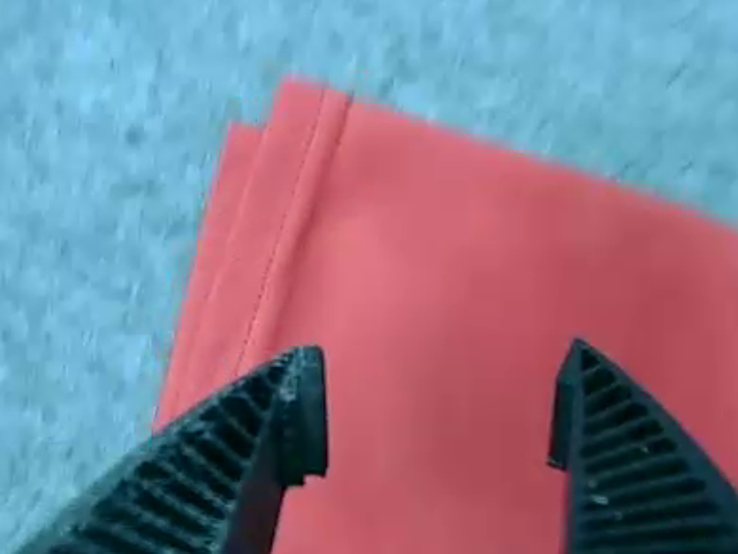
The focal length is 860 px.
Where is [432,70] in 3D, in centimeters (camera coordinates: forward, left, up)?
(22.8, -1.7, 5.5)

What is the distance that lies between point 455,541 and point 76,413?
0.302 ft

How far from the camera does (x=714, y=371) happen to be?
0.226 m

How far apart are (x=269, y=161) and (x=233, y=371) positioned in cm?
5.2

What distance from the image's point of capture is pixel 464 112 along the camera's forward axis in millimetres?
227

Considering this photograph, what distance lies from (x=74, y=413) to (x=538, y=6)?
16.1 cm

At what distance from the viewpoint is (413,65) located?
0.227m

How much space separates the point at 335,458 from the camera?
0.204 metres

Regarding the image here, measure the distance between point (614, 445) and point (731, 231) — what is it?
0.149 meters

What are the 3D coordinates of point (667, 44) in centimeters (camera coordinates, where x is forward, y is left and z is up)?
(24.3, -8.5, 6.6)

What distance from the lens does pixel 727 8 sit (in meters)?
0.249

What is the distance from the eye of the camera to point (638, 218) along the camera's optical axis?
9.05 inches

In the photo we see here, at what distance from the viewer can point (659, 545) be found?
0.090 meters

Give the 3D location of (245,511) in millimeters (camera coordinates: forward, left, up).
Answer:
(102, 14, -27)

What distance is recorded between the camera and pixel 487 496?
0.209 m

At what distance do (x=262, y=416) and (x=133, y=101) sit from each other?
12.4 cm

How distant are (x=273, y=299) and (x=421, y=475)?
0.054 metres

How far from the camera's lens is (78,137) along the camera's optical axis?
207mm
